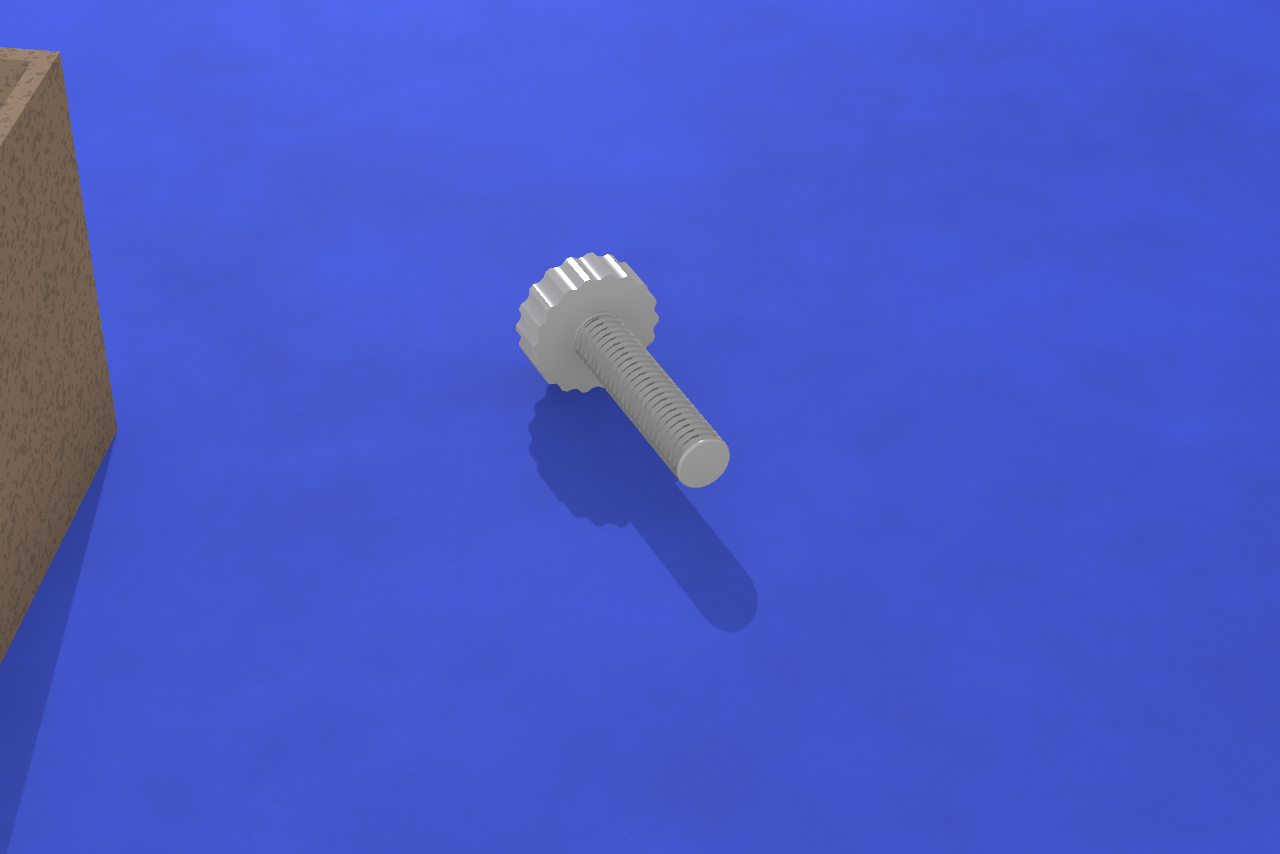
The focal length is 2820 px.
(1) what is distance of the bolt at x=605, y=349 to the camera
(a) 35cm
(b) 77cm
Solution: b
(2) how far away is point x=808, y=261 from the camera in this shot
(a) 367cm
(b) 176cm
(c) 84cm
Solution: c
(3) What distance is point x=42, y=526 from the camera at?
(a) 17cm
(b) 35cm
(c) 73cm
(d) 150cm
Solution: c
